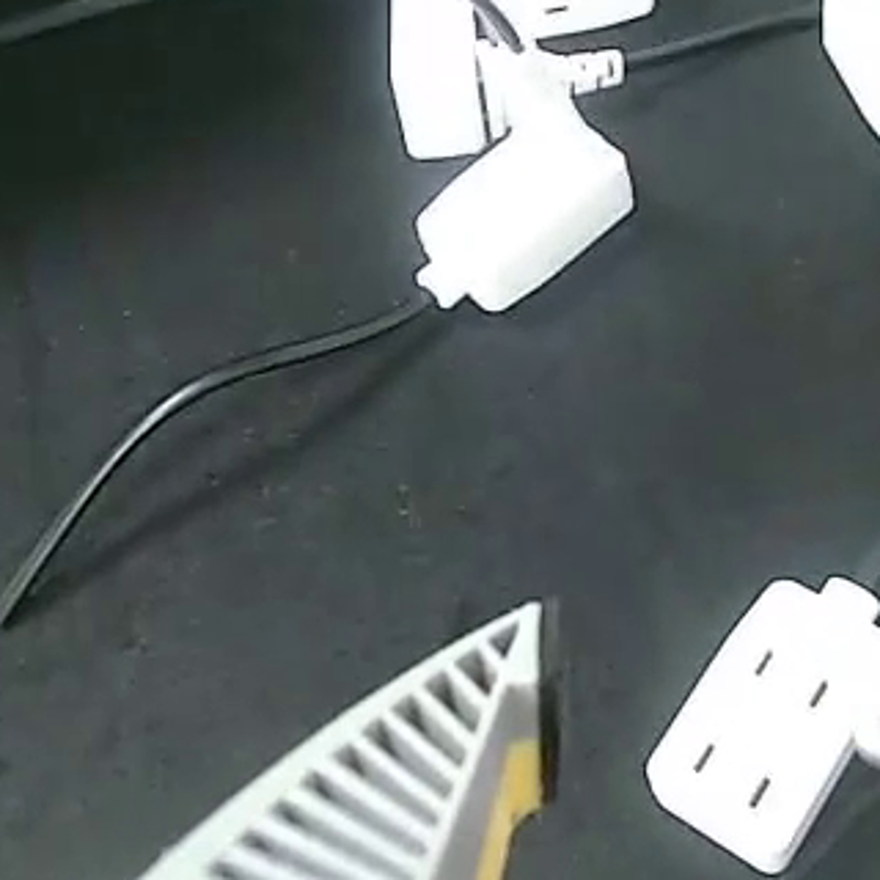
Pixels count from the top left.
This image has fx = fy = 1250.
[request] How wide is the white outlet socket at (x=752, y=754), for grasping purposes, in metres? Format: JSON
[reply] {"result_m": 0.030}
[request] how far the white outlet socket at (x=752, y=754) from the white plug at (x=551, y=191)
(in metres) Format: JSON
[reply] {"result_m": 0.135}
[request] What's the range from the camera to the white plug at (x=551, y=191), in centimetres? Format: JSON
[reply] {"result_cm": 28.9}
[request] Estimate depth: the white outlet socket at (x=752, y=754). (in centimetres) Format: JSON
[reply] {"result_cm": 23.2}
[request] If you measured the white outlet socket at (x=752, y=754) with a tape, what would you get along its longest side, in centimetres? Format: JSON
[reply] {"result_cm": 5.5}
